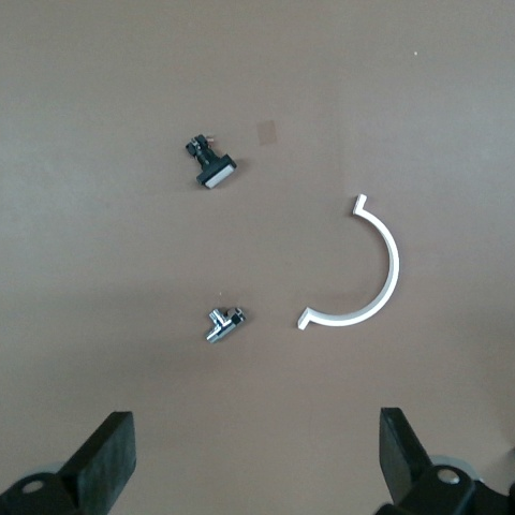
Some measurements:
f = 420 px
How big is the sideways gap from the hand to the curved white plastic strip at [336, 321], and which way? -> Roughly 0.078 m to the right.
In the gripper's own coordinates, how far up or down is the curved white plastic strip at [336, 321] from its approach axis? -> You'd move 0.052 m down.
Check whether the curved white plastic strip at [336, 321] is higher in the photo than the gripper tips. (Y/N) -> Y.
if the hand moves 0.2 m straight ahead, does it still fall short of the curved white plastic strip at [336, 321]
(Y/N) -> Y
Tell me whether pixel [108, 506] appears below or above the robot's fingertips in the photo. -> Pixel [108, 506] appears below the robot's fingertips in the photo.
